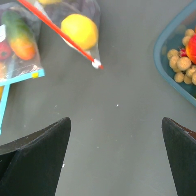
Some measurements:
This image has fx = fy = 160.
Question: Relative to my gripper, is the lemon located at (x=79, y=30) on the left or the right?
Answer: Left.

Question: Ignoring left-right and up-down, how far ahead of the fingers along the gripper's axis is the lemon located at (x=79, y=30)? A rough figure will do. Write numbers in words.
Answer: Two hundred thirty-five millimetres.

